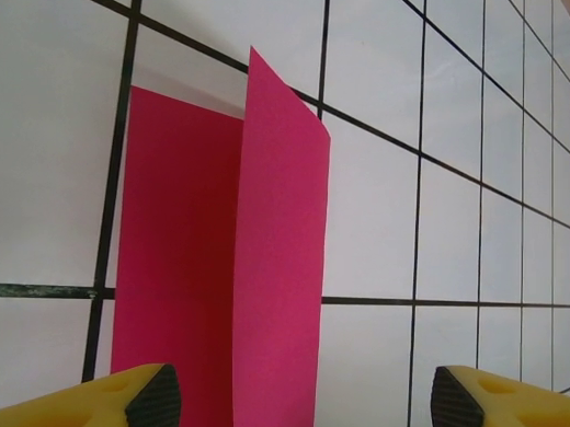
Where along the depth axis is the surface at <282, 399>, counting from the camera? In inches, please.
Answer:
7.4
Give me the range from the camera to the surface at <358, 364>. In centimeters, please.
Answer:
23.5
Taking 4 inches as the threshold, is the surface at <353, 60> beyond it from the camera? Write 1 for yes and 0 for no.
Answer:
1
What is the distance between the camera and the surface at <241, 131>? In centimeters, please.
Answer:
19.1
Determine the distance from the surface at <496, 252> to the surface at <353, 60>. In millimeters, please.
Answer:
228
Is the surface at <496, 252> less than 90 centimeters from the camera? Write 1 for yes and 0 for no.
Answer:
1
